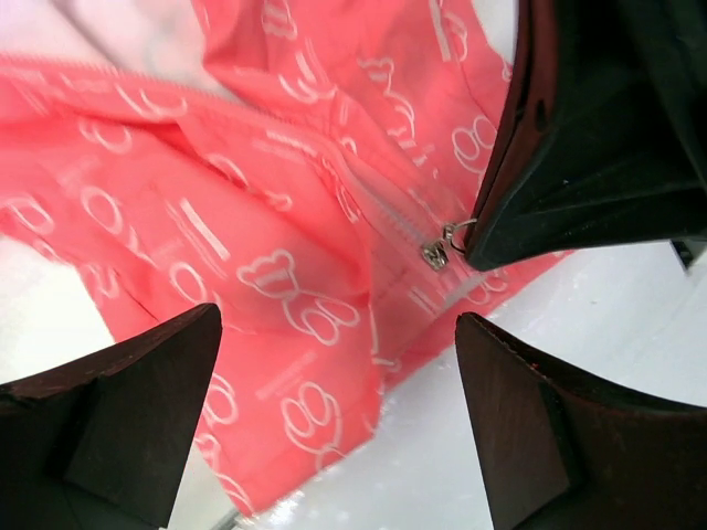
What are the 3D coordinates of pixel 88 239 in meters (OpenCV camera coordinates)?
(-0.159, -0.018, 0.259)

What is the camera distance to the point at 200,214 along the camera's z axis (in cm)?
24.3

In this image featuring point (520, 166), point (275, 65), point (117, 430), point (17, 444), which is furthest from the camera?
point (275, 65)

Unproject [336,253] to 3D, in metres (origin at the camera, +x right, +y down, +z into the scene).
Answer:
(-0.010, -0.009, 0.247)

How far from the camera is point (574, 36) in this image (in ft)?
0.279

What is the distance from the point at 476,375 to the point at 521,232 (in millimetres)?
56

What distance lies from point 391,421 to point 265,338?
13.0cm

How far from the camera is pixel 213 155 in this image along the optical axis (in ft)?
0.849

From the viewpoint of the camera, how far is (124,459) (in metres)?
0.090

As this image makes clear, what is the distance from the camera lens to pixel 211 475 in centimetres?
30.2

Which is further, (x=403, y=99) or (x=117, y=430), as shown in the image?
(x=403, y=99)

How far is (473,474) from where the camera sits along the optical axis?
343 millimetres

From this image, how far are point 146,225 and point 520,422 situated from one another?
0.729 feet

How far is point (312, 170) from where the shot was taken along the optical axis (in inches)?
10.24

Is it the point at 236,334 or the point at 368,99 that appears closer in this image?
the point at 236,334

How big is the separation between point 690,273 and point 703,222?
330 mm

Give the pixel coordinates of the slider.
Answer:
(435, 256)

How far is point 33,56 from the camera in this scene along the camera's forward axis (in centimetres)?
25.4
